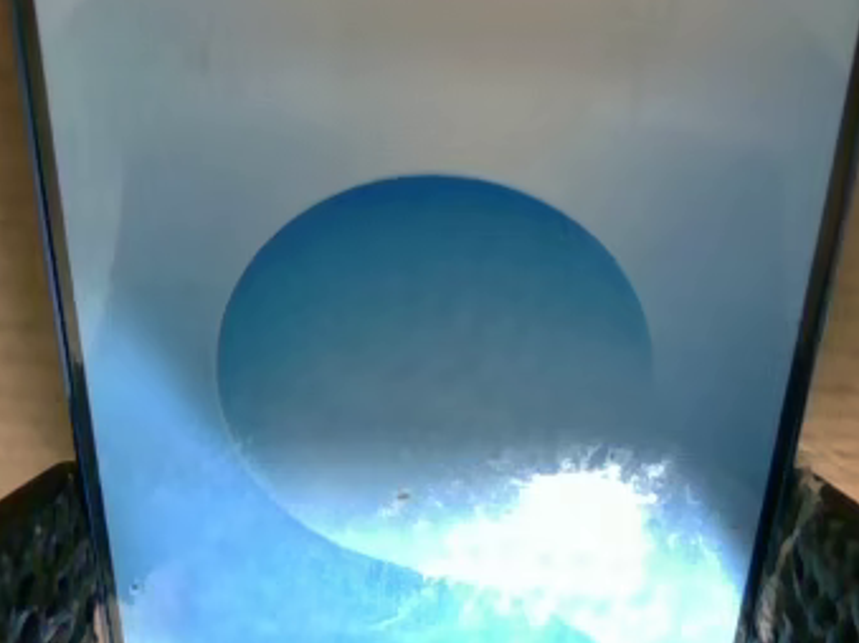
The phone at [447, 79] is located 5 centimetres from the end effector's fingertips.
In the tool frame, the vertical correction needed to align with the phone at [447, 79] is 5 centimetres up.
